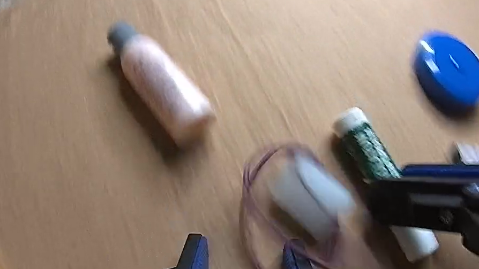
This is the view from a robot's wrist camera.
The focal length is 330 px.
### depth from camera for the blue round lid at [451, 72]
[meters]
It's roughly 0.143 m from the lens.

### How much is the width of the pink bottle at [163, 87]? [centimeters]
Something like 2.0 cm.

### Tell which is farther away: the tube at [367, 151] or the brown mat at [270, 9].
The more distant is the brown mat.

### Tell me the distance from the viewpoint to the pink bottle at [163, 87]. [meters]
0.121 m from the camera.

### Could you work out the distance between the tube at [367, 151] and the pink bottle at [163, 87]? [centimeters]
Roughly 8.3 cm in a straight line.

